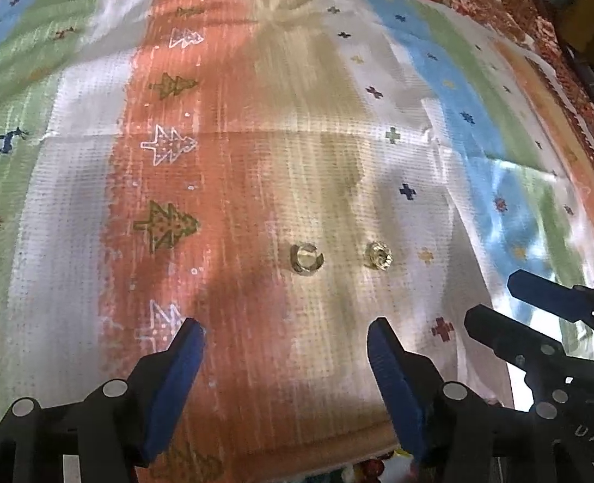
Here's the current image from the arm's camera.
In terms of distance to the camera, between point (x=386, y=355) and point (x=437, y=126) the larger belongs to point (x=437, y=126).
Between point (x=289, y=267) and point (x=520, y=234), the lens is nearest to point (x=289, y=267).
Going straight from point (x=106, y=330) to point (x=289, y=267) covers 4.8 inches.
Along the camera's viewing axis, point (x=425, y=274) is 9.7 inches out.
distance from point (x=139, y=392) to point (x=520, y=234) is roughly 14.7 inches
